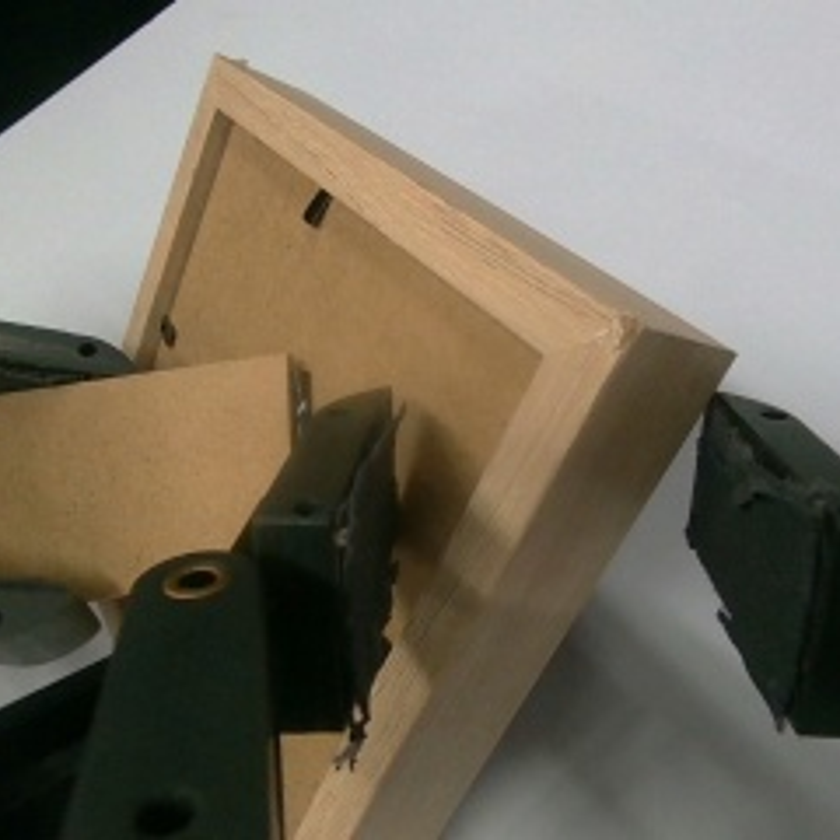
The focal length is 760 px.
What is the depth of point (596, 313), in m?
0.08
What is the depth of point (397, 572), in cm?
10.8
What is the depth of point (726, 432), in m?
0.10
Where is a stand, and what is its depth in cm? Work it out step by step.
Location: (92, 463)
Endpoints: (70, 388), (102, 595)
Span in pixels = sqrt((102 - 70)^2 + (595 - 388)^2) = 209 px
Actual span ≈ 3.6 cm
Depth = focal length * actual span / span in pixels = 760 * 3.6 / 209 = 13.1 cm
